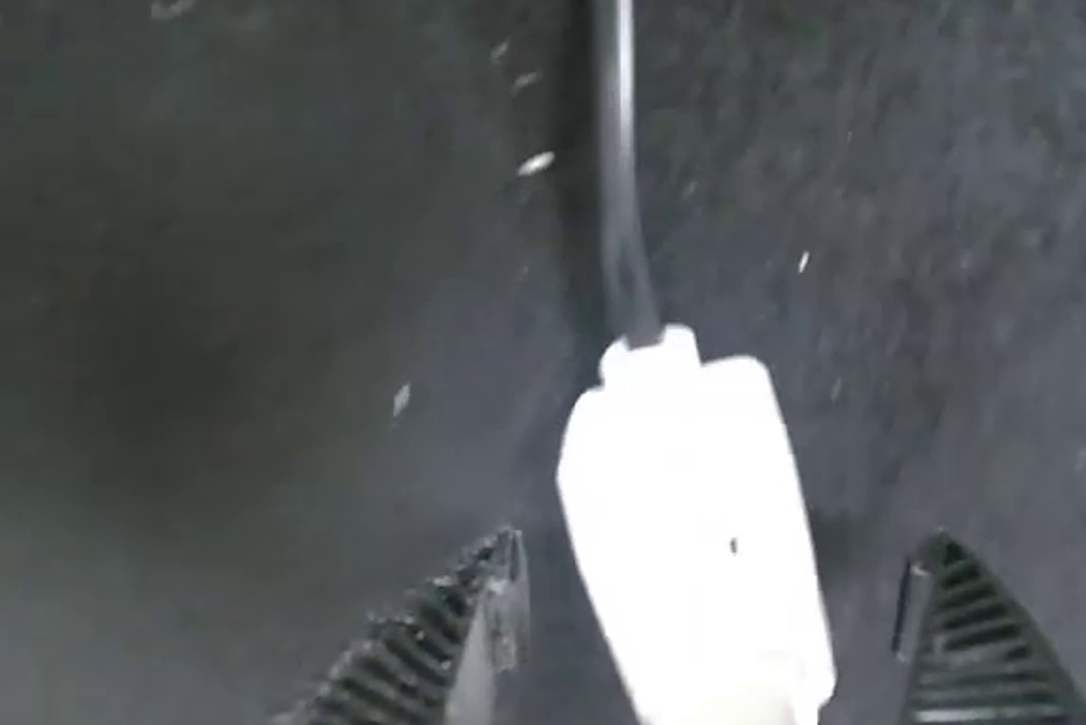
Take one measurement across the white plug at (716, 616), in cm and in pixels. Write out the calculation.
Real span ≈ 3.1 cm
Edge pixels: (609, 642), (819, 592)
Span in pixels = sqrt((819 - 609)^2 + (642 - 592)^2) = 216 px
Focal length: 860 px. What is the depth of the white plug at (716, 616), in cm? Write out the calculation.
Depth = focal length * real span / span in pixels = 860 * 3.1 / 216 = 12.3 cm
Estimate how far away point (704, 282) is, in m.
0.117
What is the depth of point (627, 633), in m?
0.116
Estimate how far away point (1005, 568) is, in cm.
13.8
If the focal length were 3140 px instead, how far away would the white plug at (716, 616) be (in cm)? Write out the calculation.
Depth = focal length * real span / span in pixels = 3140 * 3.1 / 216 = 45.1 cm
